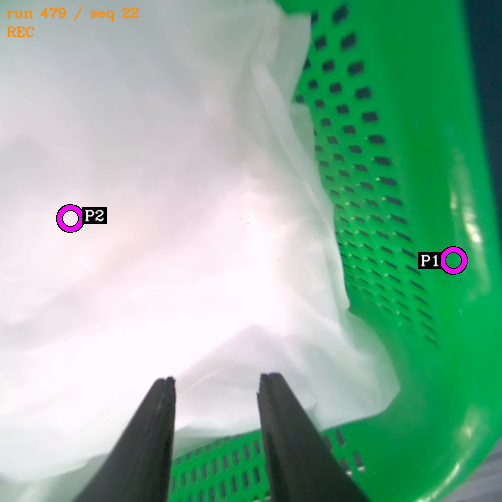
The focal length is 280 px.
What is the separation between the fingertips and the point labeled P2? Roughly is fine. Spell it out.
One hundred five millimetres
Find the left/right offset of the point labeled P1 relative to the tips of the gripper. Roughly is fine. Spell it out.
Seventy-nine millimetres to the right
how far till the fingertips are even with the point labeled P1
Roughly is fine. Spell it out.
Twenty-three millimetres
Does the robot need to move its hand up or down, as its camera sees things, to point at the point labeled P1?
Up
